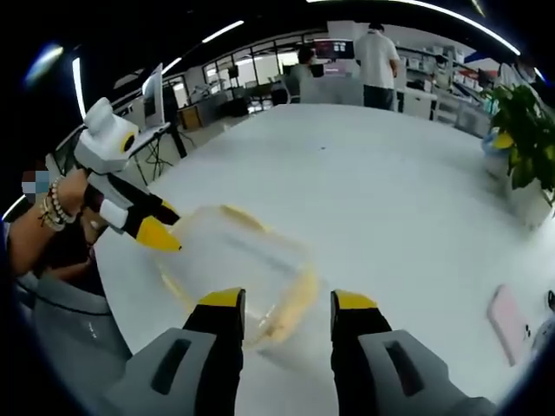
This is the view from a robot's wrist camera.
distance from camera to the container at 234,269?
[a] 1406 mm
[b] 777 mm
[c] 237 mm
[d] 429 mm
c
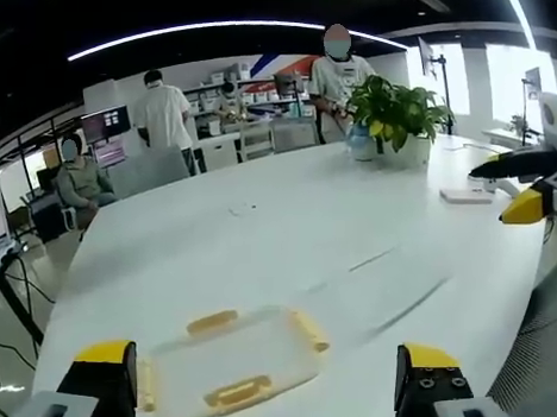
distance from camera to the white table at 369,221?
[a] 917 mm
[b] 480 mm
[c] 1751 mm
[d] 3345 mm
b
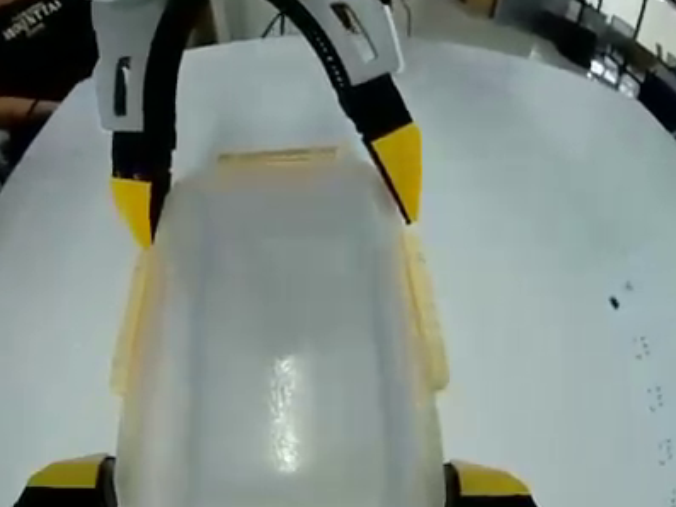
distance from camera to the point at 314,264?
[a] 183 mm
[b] 324 mm
[c] 103 mm
[d] 576 mm
a
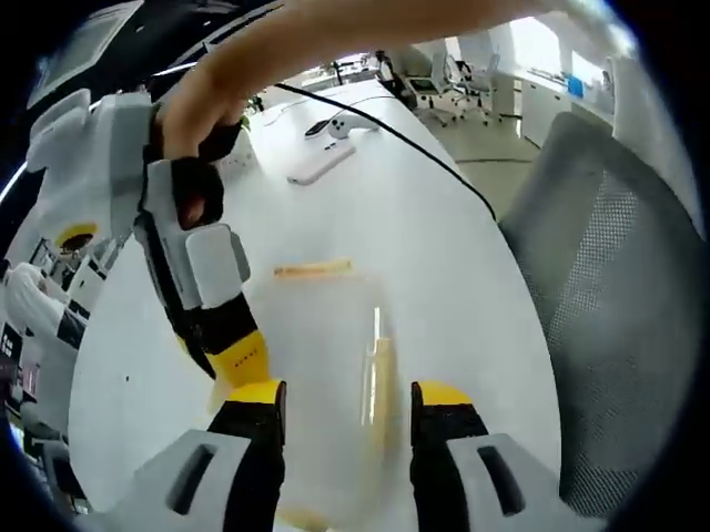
distance from camera to the white desk at 444,222?
[a] 268 mm
[b] 393 mm
a
